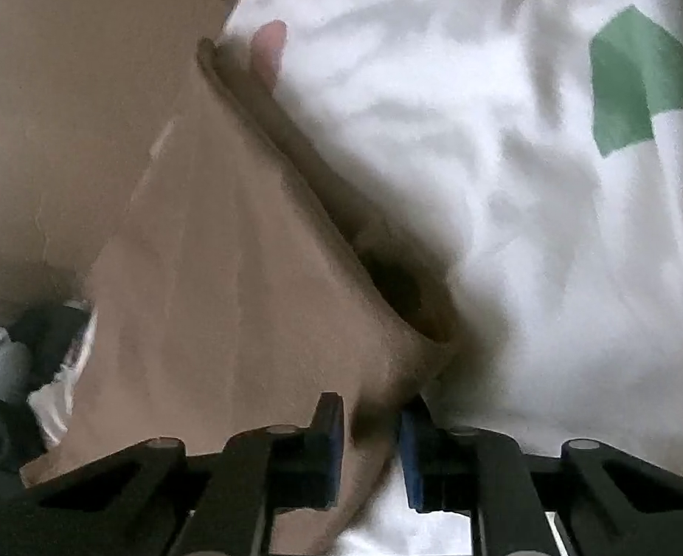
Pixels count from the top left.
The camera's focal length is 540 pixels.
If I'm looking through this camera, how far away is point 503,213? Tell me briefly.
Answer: The camera is separated from point 503,213 by 5.7 inches.
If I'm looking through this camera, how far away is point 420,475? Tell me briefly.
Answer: The camera is separated from point 420,475 by 3.6 inches.
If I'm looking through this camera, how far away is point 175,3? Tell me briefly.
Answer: The camera is separated from point 175,3 by 14.8 inches.
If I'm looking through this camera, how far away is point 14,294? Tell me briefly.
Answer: The camera is separated from point 14,294 by 28.8 inches.
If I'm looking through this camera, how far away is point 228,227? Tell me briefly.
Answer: The camera is separated from point 228,227 by 9.5 inches.
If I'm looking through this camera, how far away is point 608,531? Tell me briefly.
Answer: The camera is separated from point 608,531 by 2.3 inches.
